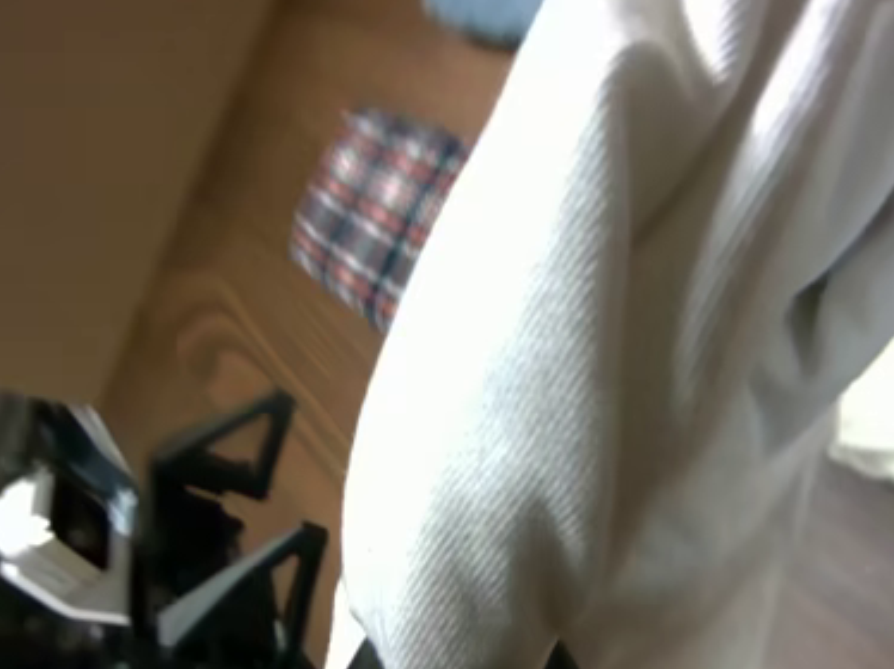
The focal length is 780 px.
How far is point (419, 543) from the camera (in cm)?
7.9
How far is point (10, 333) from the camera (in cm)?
78.9
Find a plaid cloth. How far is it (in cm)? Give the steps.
Pixel: (395, 158)
Opposite edges: (333, 292), (410, 122)
Size in pixels = √((410 − 333)² + (292 − 122)²) = 187 px
True size ≈ 13.6 cm
Distance = focal length × true size / size in pixels = 780 × 13.6 / 187 = 56.7 cm
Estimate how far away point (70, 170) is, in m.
0.751
